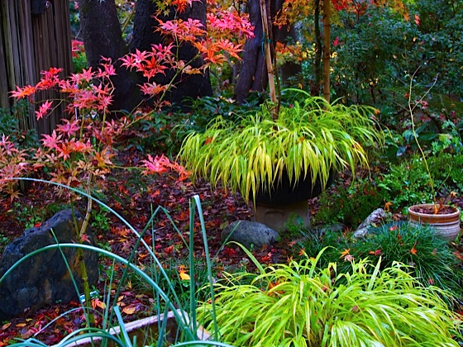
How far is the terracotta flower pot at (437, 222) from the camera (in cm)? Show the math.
Edges: (408, 207), (459, 232)
Real size: about 38.3 cm
Apparent size = sqrt((459 - 408)^2 + (232 - 207)^2) = 57 px
Focal length: about 510 px
Depth = focal length * real size / apparent size = 510 * 38.3 / 57 = 342.7 cm
